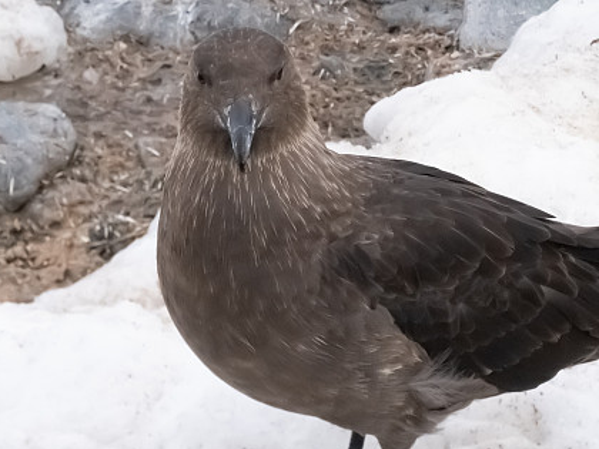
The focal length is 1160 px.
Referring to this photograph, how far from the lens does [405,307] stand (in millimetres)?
3092

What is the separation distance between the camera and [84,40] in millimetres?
7352

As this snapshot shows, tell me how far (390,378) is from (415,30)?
4.77 meters

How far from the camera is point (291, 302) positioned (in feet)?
9.67

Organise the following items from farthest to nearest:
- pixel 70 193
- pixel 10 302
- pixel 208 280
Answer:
1. pixel 70 193
2. pixel 10 302
3. pixel 208 280

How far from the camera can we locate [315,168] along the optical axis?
3153 millimetres

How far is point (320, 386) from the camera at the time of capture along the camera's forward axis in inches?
118

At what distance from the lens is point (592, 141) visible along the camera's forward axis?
503 centimetres

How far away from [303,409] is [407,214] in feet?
1.99

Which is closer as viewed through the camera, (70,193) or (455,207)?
(455,207)

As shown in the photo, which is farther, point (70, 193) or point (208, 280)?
point (70, 193)

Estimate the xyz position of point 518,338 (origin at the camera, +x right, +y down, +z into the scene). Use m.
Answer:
(0.61, 0.32, 3.30)

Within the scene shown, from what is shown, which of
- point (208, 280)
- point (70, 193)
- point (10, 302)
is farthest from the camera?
point (70, 193)

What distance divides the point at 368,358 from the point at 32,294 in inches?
110

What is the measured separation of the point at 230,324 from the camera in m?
2.97

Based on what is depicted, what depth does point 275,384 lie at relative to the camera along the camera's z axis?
302cm

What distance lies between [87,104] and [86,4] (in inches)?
40.3

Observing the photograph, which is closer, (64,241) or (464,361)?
(464,361)

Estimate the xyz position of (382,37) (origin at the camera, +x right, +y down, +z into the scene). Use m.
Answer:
(0.53, -1.19, 7.49)

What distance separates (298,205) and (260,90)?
32 cm

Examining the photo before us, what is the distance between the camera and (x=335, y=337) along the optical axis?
297cm

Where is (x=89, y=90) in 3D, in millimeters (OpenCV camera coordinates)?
(-1269, -810, 6942)

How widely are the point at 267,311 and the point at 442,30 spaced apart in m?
4.85
